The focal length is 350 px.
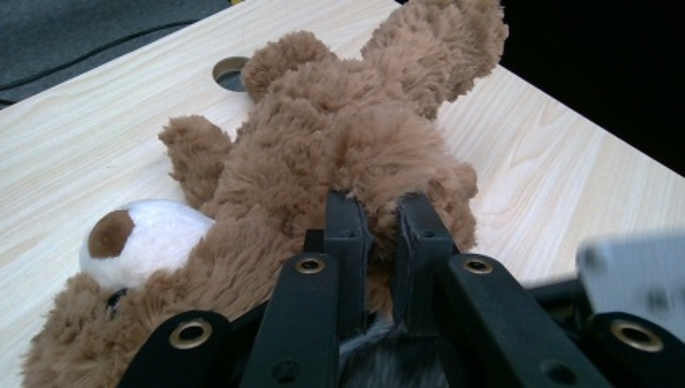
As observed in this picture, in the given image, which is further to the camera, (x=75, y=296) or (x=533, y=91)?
(x=533, y=91)

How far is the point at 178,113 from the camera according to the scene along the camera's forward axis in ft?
0.993

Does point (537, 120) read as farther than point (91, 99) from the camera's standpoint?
Yes

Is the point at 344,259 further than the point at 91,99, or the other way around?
the point at 91,99

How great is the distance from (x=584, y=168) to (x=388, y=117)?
0.345m

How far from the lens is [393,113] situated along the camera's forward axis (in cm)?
11.9

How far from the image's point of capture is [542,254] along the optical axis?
299 mm

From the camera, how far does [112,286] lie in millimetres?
161

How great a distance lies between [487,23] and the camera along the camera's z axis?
0.211m

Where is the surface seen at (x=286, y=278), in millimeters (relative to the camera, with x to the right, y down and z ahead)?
(-11, 17, 70)

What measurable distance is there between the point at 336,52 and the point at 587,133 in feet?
0.983

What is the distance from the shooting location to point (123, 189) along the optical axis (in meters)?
0.258

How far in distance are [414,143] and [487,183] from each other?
9.62 inches

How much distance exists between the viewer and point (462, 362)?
65 millimetres

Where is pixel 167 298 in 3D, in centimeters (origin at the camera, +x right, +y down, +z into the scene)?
(-7.6, 4.5, 15.1)

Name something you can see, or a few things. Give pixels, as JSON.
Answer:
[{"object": "brown plush teddy bear", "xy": [323, 152]}]

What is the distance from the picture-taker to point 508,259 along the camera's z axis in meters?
0.290

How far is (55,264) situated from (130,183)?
0.070 metres
